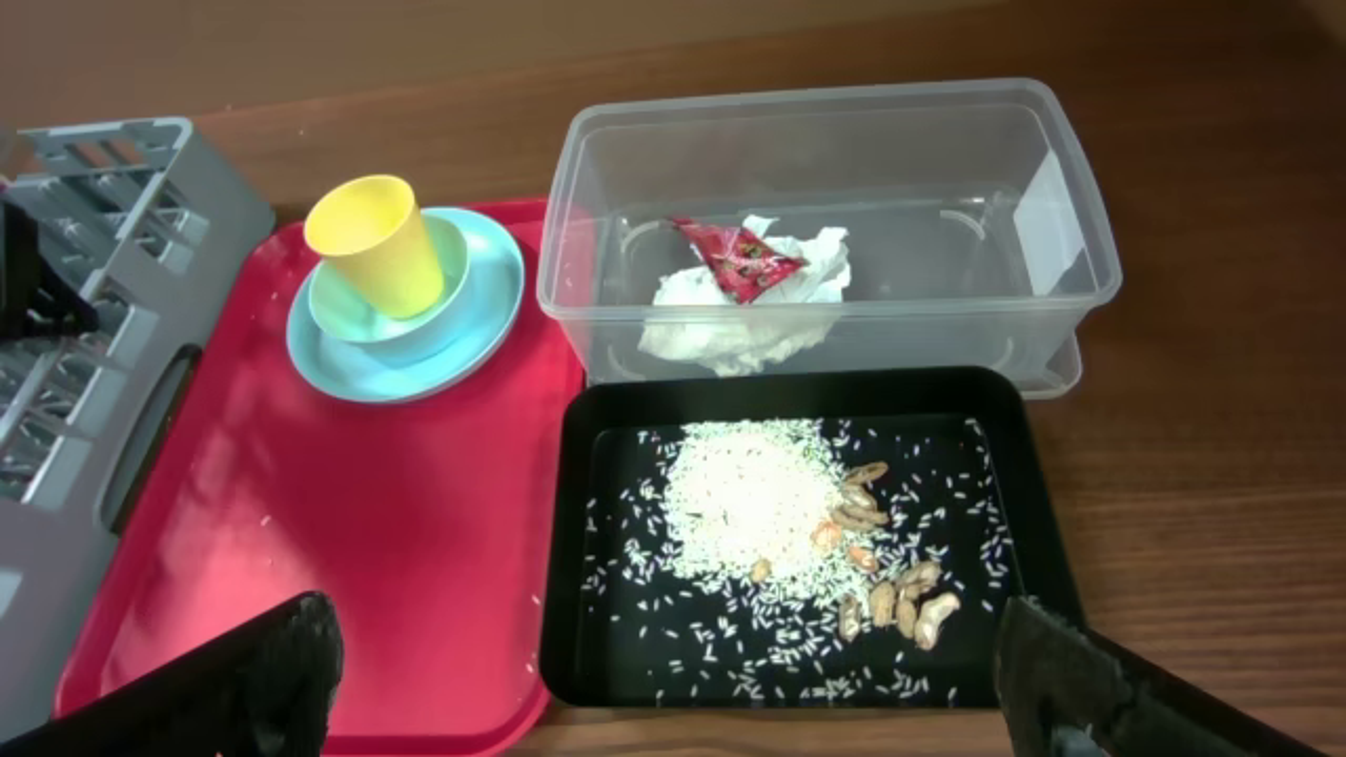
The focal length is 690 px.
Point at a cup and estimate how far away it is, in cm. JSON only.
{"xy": [366, 234], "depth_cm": 46.5}
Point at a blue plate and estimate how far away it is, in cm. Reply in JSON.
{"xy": [333, 364], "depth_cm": 50.1}
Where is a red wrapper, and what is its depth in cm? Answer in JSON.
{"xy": [749, 266], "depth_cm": 44.7}
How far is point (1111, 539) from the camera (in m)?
0.377
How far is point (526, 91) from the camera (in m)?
0.667
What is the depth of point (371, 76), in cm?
69.8
